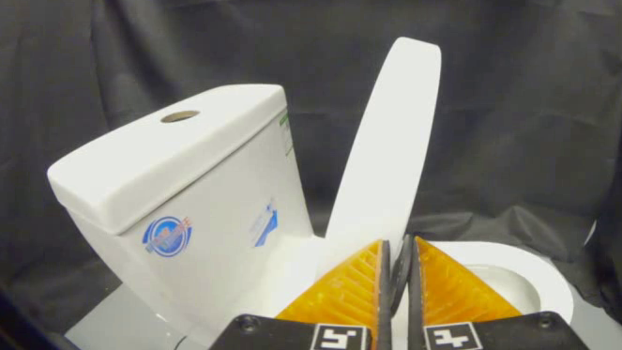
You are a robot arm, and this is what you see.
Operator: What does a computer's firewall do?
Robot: Blocks unwanted network traffic
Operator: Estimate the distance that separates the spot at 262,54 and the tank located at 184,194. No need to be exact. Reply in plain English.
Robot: distance from the spot at 262,54 to the tank located at 184,194 is roughly 77 cm
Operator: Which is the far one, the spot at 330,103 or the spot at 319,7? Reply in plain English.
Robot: As for the spot at 330,103 and the spot at 319,7, the farther away is the spot at 330,103.
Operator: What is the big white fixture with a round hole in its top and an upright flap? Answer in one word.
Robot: Toilet
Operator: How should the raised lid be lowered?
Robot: Guide it down slowly so that it doesn't slam and crack something.
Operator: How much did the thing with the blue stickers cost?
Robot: I can't tell from the photo.
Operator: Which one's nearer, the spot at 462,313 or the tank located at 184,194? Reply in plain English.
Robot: The spot at 462,313 and the tank located at 184,194 differ in depth, and the closer of them is the spot at 462,313.
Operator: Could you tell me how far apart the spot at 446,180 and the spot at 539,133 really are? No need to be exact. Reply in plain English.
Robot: The spot at 446,180 and the spot at 539,133 sit about 39 cm from each other.
